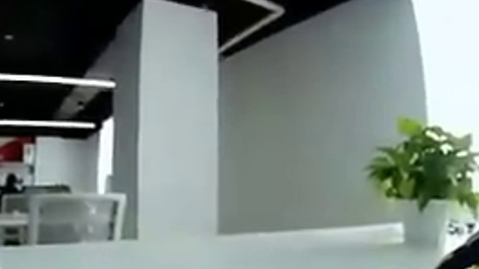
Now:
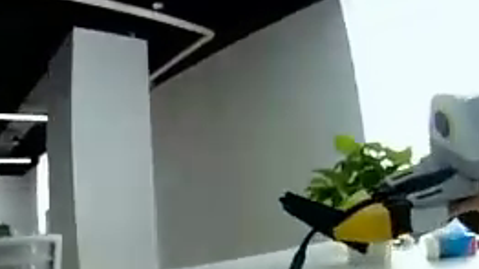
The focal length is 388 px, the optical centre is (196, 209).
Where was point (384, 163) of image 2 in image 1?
[445, 148]
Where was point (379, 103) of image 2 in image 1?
[445, 91]
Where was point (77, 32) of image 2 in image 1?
[147, 1]
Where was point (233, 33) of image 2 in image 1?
[302, 11]
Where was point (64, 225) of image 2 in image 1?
[127, 188]
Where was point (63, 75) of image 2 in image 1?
[131, 43]
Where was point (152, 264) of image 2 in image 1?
[212, 229]
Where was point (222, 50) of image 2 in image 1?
[291, 27]
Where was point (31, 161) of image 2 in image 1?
[95, 126]
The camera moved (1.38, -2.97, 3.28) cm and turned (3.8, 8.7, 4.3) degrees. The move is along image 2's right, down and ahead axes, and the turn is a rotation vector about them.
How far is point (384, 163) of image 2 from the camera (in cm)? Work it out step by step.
In image 1: (445, 148)
Lens distortion: too large to triangulate
Estimated depth ≈ 98.8 cm
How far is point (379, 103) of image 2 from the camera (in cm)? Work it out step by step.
In image 1: (445, 91)
Lens distortion: too large to triangulate
Estimated depth ≈ 226.6 cm
